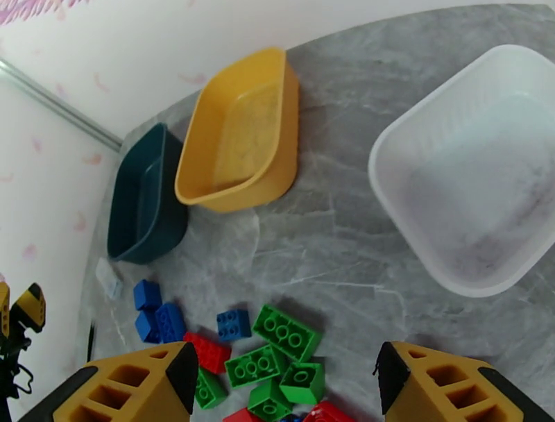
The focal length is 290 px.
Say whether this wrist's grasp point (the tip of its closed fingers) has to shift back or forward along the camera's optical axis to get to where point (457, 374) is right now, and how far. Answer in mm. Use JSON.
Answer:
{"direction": "back", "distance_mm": 26}

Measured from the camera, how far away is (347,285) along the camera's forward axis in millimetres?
268

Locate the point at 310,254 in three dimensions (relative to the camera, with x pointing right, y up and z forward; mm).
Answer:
(27, -43, 302)

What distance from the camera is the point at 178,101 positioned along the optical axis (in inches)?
24.80

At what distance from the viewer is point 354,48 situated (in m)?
0.384

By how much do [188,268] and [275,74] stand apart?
0.320 m

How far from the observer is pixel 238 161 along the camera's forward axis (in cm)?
41.1

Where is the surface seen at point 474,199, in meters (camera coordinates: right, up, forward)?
(0.175, 0.012, 0.227)

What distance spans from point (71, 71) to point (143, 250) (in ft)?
1.772

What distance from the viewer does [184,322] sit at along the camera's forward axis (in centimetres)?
35.9

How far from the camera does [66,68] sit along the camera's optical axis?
1.612 feet

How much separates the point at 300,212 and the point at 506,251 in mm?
223

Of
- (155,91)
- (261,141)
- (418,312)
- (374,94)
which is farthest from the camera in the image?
(155,91)

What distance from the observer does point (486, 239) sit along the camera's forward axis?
20.9cm

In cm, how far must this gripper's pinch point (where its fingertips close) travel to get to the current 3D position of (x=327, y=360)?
18.6

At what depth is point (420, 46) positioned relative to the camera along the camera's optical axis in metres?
0.322

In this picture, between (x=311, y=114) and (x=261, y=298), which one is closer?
(x=261, y=298)

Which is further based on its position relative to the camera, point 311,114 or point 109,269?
point 109,269

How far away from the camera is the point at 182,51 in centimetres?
49.0

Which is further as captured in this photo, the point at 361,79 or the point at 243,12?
the point at 243,12

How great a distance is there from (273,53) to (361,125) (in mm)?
176

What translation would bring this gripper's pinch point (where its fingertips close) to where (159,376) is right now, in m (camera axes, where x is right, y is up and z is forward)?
(-0.035, 0.006, -0.027)

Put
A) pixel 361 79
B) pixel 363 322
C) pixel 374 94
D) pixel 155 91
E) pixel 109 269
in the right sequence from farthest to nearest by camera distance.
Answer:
pixel 155 91 > pixel 109 269 > pixel 361 79 > pixel 374 94 > pixel 363 322

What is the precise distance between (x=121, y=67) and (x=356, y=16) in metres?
0.503

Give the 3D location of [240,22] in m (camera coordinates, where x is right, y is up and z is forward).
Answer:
(-0.077, 0.332, 0.426)

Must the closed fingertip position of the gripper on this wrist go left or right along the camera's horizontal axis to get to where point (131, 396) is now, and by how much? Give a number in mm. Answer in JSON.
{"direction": "left", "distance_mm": 40}

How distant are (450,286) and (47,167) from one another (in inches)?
35.42
